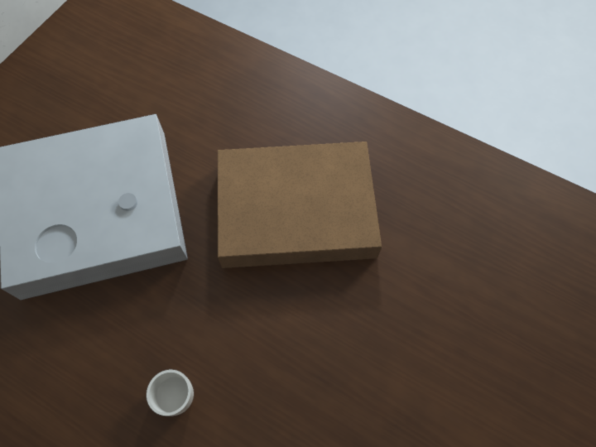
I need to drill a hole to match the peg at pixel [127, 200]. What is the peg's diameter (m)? 0.022 metres.
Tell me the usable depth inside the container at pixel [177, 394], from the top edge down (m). 0.024 metres.
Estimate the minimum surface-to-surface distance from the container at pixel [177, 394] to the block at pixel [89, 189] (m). 0.134 metres.
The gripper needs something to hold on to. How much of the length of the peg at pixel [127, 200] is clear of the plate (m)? 0.006 metres.
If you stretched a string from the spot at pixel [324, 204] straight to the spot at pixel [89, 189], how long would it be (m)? 0.292 metres.
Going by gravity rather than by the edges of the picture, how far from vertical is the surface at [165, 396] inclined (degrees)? 90 degrees.
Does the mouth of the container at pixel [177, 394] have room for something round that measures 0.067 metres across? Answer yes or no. No.
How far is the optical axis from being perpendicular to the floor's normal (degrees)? 66 degrees.
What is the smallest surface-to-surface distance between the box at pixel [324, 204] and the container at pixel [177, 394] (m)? 0.134 metres.
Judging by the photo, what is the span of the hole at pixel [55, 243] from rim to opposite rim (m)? 0.049 metres.
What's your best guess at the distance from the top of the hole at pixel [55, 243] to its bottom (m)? 0.005 metres.
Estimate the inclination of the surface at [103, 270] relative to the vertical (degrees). 0 degrees.
